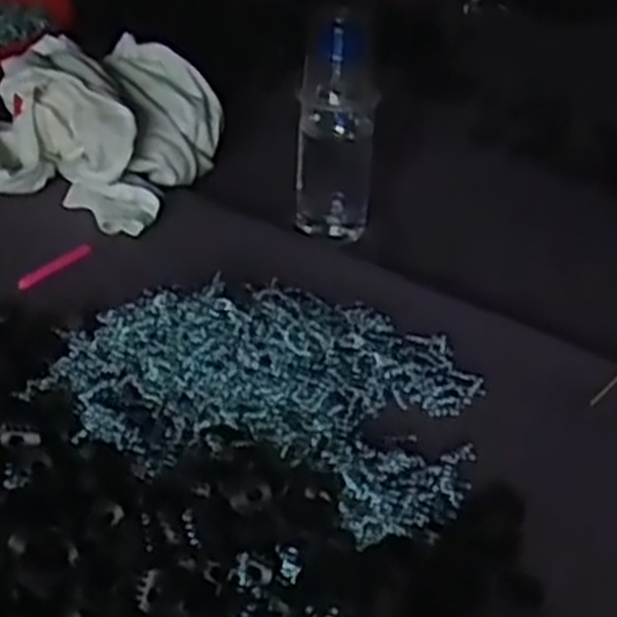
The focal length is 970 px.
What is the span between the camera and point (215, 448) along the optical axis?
1.812 feet

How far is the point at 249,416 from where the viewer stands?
57.9 cm

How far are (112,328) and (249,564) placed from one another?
0.206 m

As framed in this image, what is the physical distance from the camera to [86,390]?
57.9 cm

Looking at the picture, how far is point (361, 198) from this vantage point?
80.9cm

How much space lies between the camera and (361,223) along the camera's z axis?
2.673 ft

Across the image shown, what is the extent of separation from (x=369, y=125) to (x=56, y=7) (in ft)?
1.921

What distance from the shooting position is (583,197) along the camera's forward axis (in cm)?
86.9

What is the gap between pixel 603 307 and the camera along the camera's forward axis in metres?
0.822

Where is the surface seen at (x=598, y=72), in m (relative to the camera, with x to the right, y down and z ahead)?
(0.359, -0.292, 1.185)

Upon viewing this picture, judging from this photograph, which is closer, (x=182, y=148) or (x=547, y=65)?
(x=182, y=148)

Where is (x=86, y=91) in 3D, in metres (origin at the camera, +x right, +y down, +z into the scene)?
(-0.174, -0.170, 0.752)

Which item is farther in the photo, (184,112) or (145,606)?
(184,112)

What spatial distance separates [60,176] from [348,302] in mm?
286

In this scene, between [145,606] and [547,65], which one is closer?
[145,606]

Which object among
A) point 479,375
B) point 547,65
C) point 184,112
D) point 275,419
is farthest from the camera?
point 547,65

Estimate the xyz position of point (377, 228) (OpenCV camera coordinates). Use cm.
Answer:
(6.0, -7.0, 83.7)

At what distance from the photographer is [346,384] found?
0.613 meters

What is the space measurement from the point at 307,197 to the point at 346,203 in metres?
0.033

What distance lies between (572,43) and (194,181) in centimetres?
61.9

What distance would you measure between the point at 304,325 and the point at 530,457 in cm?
16.6

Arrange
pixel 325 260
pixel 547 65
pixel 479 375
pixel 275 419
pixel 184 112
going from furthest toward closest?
pixel 547 65 > pixel 184 112 > pixel 325 260 > pixel 479 375 > pixel 275 419

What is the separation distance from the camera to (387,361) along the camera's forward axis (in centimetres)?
63.8
